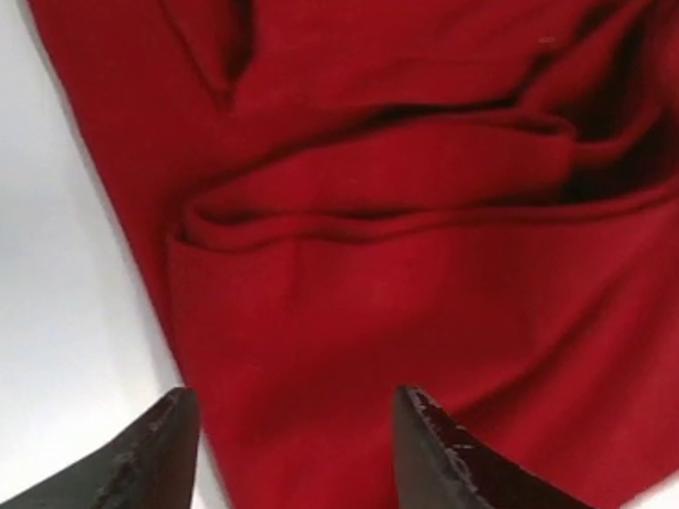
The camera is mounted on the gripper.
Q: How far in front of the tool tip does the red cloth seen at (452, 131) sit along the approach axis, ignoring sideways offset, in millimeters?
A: Estimated 86 mm.
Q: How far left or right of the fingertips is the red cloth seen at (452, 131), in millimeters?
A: That's 46 mm to the right.
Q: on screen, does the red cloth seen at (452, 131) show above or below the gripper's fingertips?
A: In the image, the red cloth seen at (452, 131) is above the gripper's fingertips.
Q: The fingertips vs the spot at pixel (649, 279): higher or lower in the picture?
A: In the picture, the fingertips appear lower than the spot at pixel (649, 279).
